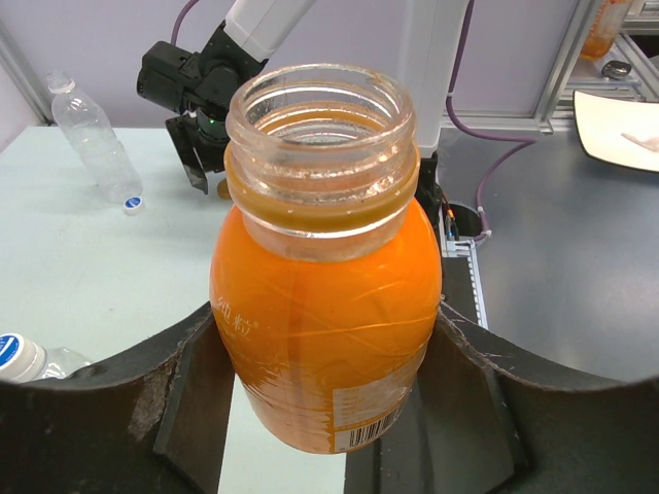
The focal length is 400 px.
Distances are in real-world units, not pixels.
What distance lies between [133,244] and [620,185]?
2.534ft

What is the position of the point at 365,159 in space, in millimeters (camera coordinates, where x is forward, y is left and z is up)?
(72, -6, 16)

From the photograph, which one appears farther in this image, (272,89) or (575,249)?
(575,249)

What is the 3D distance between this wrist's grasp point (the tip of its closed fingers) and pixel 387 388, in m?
0.051

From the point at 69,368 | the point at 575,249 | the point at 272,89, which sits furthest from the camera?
the point at 575,249

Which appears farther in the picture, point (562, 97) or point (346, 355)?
point (562, 97)

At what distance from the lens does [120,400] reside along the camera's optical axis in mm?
61

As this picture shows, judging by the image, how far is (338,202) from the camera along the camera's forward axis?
0.240 ft

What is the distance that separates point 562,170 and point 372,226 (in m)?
0.715

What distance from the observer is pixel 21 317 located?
0.527m

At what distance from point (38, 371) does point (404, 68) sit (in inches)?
15.69

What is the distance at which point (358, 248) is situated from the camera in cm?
8.2

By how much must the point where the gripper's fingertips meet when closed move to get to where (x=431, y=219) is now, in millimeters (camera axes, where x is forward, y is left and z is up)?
(397, -136, 59)

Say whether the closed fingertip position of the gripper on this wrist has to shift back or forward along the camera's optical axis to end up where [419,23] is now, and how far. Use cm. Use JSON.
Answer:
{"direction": "forward", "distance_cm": 21.3}

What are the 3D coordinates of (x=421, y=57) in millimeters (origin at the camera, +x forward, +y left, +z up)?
(385, -85, 186)

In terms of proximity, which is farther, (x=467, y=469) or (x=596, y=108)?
(x=596, y=108)

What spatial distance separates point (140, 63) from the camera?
0.766m

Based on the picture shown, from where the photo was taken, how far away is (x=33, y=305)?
0.538 meters

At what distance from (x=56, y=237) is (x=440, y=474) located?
27.00 inches

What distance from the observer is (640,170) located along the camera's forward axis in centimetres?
64.3

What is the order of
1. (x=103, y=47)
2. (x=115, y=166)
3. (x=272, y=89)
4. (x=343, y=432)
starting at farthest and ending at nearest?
(x=103, y=47)
(x=115, y=166)
(x=343, y=432)
(x=272, y=89)

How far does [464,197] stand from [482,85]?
250 millimetres

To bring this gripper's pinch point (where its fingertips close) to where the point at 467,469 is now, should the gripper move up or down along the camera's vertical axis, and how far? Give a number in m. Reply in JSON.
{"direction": "down", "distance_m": 0.032}

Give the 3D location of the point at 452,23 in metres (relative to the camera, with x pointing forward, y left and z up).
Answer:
(0.359, -0.107, 0.204)

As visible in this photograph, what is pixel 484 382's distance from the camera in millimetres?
80

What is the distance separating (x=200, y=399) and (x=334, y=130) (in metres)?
0.073

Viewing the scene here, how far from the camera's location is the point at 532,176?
66.5 cm
